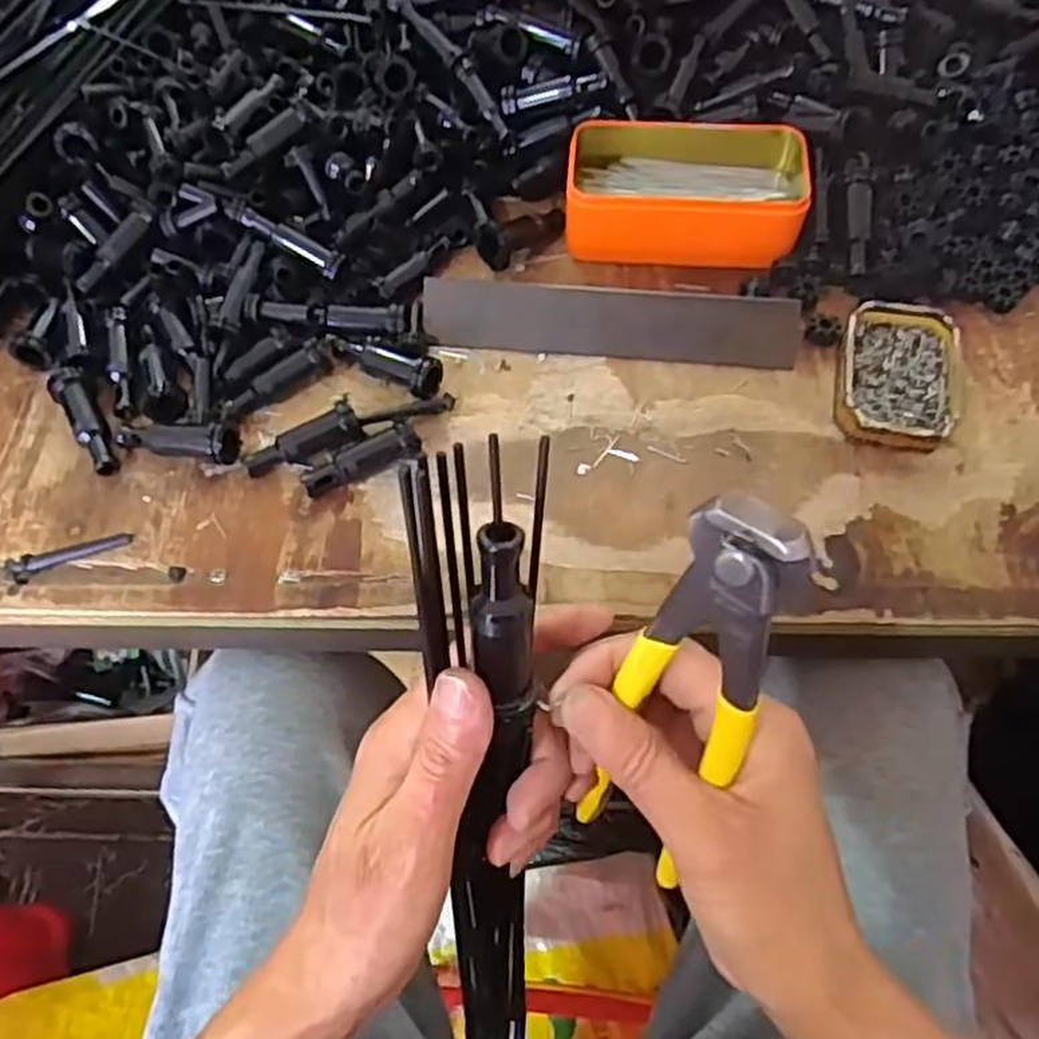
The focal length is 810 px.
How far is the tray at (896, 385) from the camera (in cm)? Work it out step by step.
Opposite edges: (896, 303), (897, 448)
Actual size: about 8.1 cm
Apparent size = sqrt((897 - 896)^2 + (448 - 303)^2) = 145 px
Distance from the camera = focal length * actual size / apparent size = 810 * 8.1 / 145 = 45.2 cm
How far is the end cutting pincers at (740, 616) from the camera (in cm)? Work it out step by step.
Opposite edges: (809, 533), (697, 770)
Actual size: about 8.1 cm
Apparent size = sqrt((809 - 697)^2 + (770 - 533)^2) = 262 px
Distance from the camera = focal length * actual size / apparent size = 810 * 8.1 / 262 = 25.0 cm
